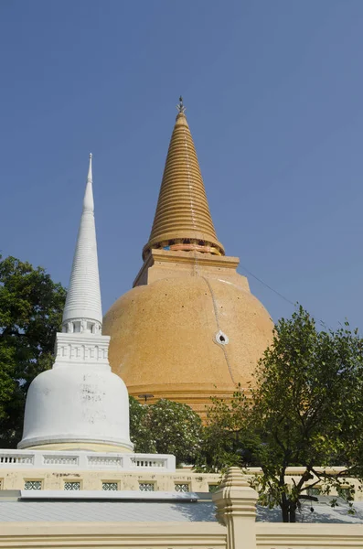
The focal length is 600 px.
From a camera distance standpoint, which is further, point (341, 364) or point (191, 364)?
point (191, 364)

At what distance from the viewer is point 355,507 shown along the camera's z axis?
14438mm

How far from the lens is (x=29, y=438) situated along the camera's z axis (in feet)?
63.4

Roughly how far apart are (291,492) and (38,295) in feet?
65.1

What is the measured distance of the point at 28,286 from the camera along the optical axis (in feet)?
94.5

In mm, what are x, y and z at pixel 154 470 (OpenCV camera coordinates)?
(-728, 5387, 16422)

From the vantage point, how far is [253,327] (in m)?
35.4

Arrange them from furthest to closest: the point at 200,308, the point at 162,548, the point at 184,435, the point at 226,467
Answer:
1. the point at 200,308
2. the point at 184,435
3. the point at 226,467
4. the point at 162,548

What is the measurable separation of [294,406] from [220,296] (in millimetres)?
22170

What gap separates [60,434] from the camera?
1906cm

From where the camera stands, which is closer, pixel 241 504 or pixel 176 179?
pixel 241 504

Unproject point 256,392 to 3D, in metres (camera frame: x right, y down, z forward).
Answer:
(1.96, 3.08, 15.66)

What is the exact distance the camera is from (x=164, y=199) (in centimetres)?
4725

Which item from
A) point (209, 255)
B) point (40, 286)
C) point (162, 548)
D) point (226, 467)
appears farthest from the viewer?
point (209, 255)

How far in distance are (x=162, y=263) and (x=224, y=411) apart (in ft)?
85.2

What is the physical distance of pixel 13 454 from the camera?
1672cm

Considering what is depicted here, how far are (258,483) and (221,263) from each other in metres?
30.4

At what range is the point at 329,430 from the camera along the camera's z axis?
537 inches

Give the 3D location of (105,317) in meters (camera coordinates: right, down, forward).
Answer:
(-4.72, 2.70, 37.22)

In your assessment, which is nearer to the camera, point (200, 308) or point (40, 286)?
point (40, 286)

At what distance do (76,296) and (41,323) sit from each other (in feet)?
18.7

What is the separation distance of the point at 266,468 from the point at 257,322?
77.0 feet

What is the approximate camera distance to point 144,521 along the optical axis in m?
10.6
